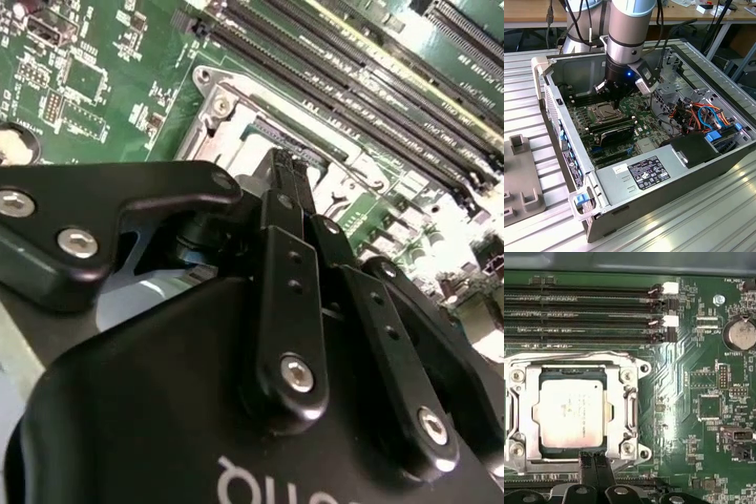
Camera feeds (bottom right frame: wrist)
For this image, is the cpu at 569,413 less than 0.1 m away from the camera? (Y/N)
N
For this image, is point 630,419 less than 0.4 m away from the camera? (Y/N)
Y
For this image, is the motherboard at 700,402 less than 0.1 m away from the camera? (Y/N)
N
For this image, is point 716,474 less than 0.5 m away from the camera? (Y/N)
Y
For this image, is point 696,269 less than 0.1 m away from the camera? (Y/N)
N
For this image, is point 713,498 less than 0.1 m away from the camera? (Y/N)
N
